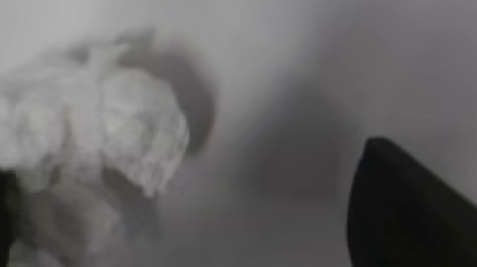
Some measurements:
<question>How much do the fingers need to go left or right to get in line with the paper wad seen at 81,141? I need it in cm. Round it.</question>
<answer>2 cm to the left</answer>
